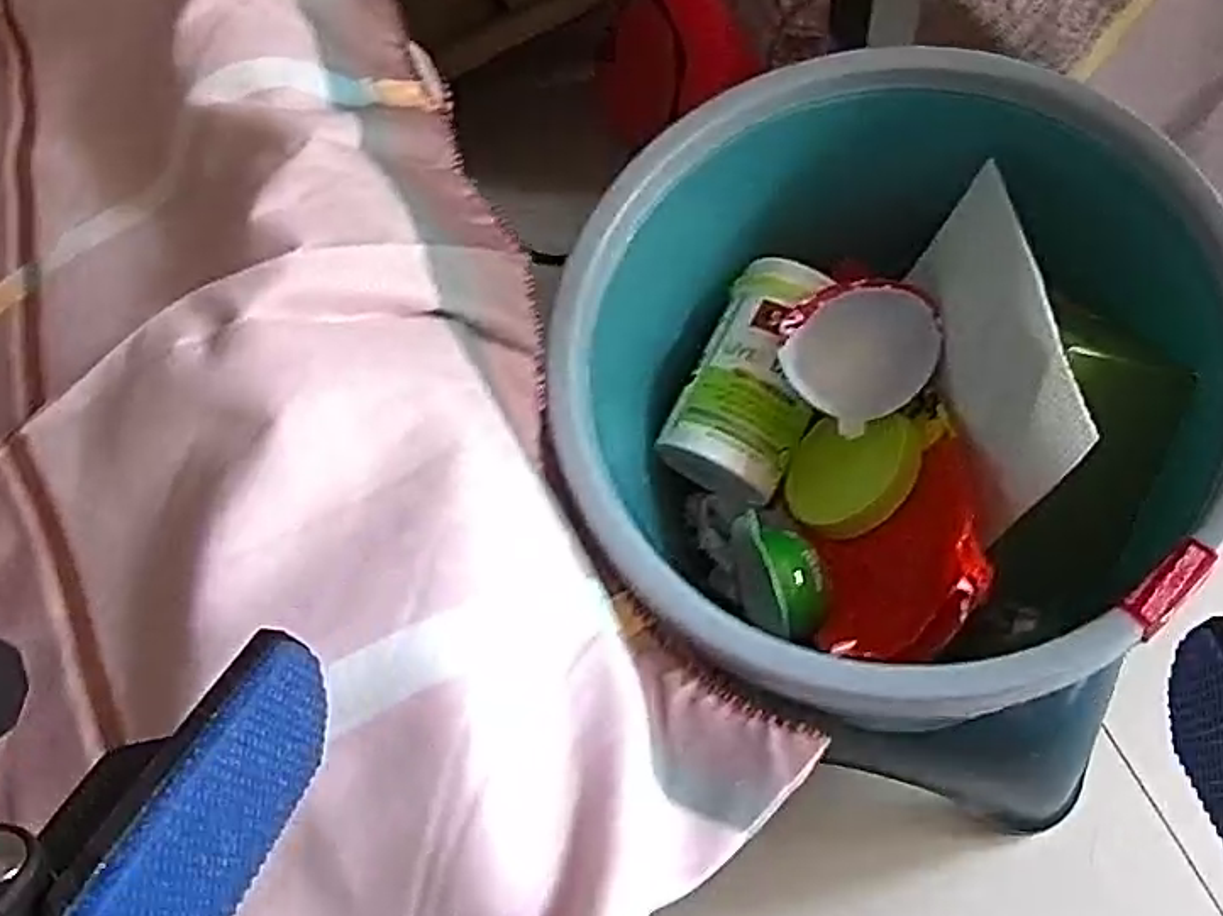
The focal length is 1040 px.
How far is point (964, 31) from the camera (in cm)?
41.5
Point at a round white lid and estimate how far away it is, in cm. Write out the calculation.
Location: (866, 349)
Opposite edges: (816, 302), (913, 399)
Span in the image = sqrt((913 - 816)^2 + (399 - 302)^2) = 137 px
Actual span ≈ 5.2 cm
Distance = focal length * actual span / span in the image = 1040 * 5.2 / 137 = 39.5 cm
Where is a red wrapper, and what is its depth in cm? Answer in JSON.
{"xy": [908, 569], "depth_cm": 33.9}
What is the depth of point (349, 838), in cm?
20.4
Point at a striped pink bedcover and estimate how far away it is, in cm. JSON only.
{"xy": [87, 273], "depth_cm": 30.1}
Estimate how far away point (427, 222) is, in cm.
29.7
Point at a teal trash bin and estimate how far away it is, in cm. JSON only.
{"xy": [595, 341], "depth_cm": 34.9}
